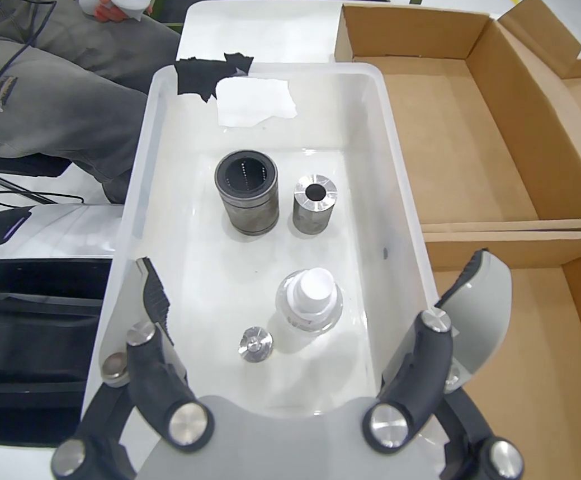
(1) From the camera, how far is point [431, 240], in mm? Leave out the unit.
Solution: 200
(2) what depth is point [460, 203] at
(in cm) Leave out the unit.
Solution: 28.9
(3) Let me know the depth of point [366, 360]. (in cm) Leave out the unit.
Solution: 23.4
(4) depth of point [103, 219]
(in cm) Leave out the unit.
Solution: 55.1
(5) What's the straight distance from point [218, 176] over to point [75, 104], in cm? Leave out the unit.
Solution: 38.7
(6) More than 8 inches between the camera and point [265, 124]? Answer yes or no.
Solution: Yes.
